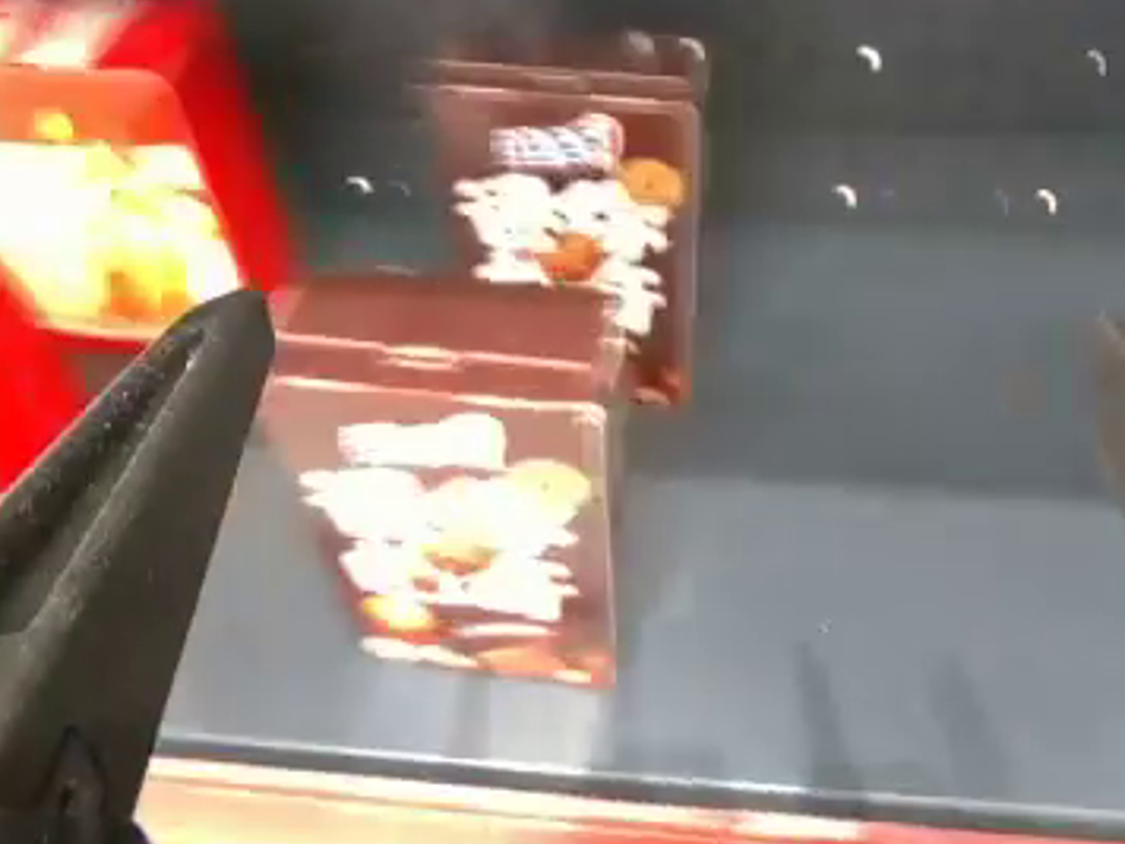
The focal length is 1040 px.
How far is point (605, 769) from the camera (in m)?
0.34
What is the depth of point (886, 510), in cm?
40.6
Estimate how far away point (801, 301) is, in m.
0.48
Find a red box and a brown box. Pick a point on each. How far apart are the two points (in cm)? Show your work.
Red box: at (26, 121), depth ≈ 36.8 cm
Brown box: at (440, 406), depth ≈ 25.0 cm
Gap across the image ≈ 19.3 cm
Depth gap = 36.8 - 25.0 = 11.8 cm
Total distance = √(gap across the image² + depth gap²) = √(19.3² + 11.8²) = 22.6 cm
